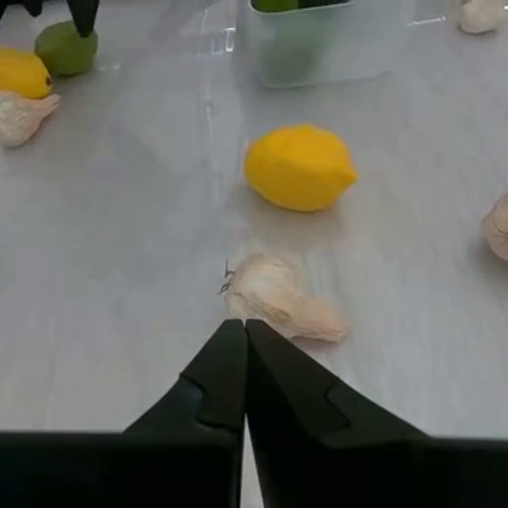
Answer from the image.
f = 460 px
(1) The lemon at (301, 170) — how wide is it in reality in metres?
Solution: 0.062 metres wide.
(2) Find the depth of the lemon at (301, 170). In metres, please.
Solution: Roughly 0.268 metres from the viewpoint.
